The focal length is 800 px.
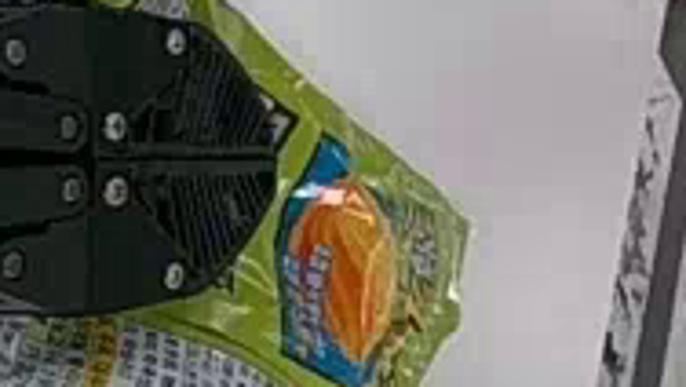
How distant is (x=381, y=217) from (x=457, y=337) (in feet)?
0.469

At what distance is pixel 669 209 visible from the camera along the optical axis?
2.893 metres

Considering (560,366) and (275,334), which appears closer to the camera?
(275,334)

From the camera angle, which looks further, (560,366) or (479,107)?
(560,366)

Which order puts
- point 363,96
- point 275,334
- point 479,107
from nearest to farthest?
point 275,334, point 363,96, point 479,107

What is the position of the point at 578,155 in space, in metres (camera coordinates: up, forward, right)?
(0.024, 0.480, 0.147)

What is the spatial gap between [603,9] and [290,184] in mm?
351

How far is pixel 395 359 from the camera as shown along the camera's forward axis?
27.3 centimetres

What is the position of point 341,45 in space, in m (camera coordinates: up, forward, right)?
(0.057, 0.311, 0.000)

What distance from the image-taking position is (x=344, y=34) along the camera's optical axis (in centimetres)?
31.2

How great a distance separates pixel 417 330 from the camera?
281 mm

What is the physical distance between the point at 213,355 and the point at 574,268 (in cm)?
32.0

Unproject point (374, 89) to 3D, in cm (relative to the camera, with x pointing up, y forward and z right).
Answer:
(4.3, 32.7, 1.4)

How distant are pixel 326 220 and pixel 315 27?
90 mm

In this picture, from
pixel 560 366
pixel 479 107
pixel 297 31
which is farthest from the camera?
pixel 560 366

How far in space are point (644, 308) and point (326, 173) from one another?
271.6 centimetres

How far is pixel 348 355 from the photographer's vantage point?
250mm

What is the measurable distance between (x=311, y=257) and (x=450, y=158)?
0.490 feet

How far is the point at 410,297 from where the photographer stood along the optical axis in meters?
0.276

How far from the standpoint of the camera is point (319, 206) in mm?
240

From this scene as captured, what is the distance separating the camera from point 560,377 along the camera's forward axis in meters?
0.469

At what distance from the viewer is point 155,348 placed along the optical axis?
20.5 centimetres
